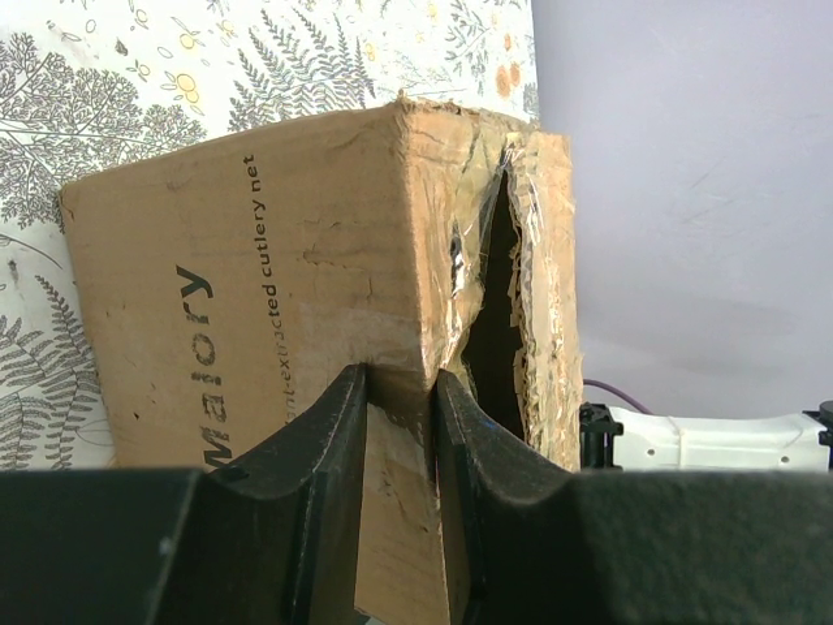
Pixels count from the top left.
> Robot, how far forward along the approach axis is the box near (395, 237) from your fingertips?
1.3 cm
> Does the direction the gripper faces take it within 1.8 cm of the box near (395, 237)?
Nope
